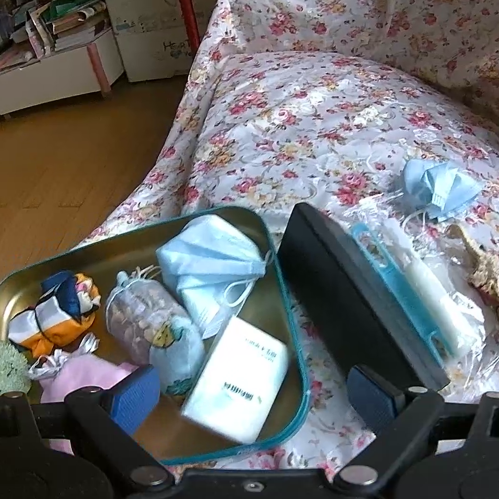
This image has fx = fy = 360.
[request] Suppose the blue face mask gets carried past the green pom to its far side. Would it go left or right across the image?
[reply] left
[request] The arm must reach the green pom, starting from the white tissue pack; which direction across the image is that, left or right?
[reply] left
